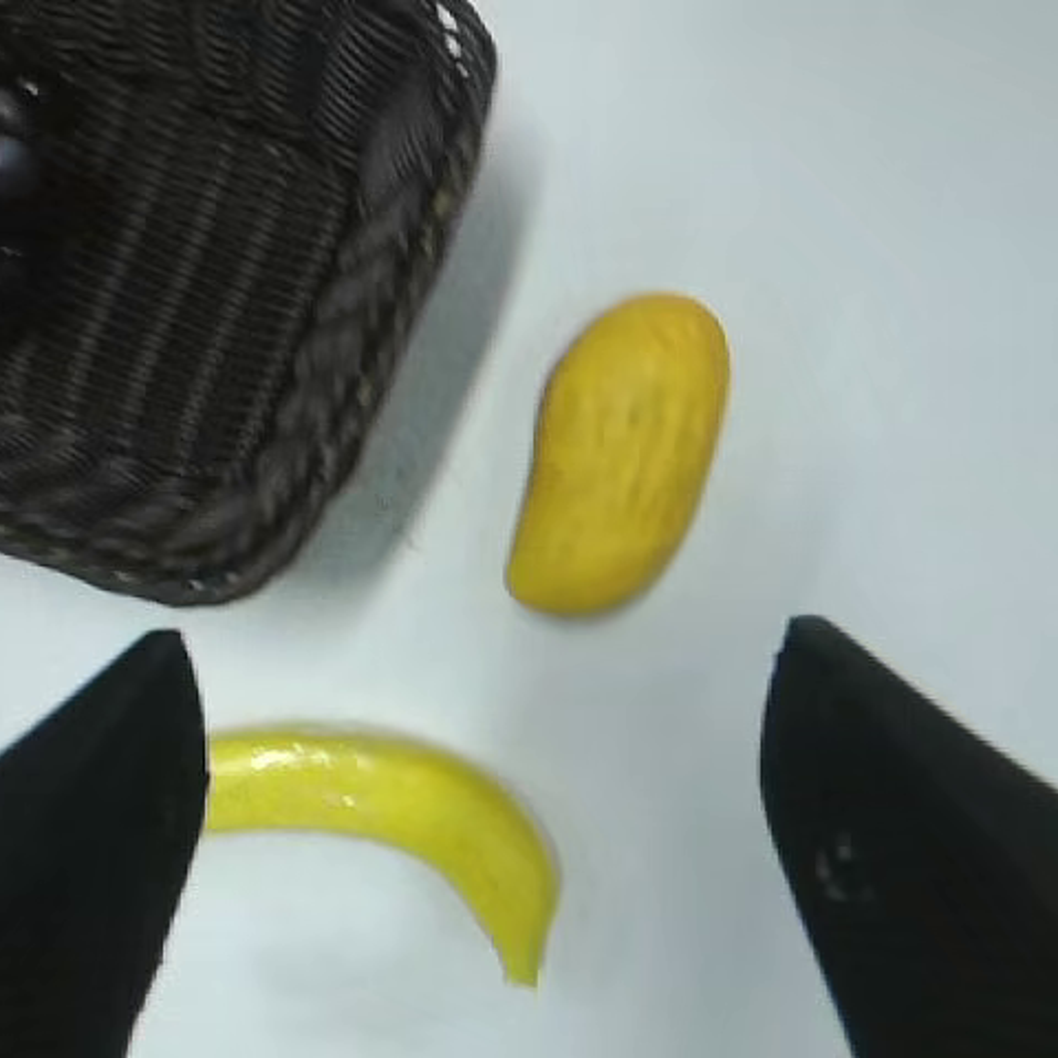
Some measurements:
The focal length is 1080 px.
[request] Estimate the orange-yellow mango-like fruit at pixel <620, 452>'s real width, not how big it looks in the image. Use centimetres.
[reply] 5.7
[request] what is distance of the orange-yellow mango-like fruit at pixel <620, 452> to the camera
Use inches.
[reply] 12.9
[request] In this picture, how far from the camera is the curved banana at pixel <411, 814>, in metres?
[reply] 0.340
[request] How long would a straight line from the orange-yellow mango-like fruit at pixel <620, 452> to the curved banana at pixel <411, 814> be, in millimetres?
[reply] 131
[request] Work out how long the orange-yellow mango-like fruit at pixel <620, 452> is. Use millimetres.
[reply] 106
